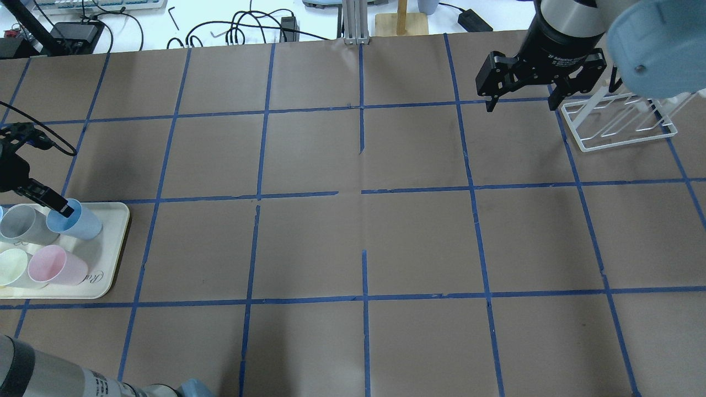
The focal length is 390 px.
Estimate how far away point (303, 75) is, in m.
1.037
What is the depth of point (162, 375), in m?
0.745
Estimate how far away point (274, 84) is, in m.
1.031
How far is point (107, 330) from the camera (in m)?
0.788
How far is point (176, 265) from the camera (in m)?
0.835
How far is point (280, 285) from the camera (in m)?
0.803
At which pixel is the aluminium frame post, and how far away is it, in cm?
(355, 12), 97.2 cm
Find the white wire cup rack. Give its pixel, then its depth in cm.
(598, 123), 91.9 cm
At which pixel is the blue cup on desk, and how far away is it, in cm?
(428, 7), 117.7 cm
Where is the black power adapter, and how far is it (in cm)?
(468, 19), 116.2 cm
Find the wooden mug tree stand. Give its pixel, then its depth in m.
(403, 22), 1.149 m
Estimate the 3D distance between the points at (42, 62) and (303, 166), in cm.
86.6
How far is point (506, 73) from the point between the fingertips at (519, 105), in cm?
7.7
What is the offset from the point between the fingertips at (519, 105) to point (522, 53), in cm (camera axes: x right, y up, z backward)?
-4.5, 3.7, 11.0
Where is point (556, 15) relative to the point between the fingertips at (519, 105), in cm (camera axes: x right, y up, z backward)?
-4.2, 4.8, 18.3
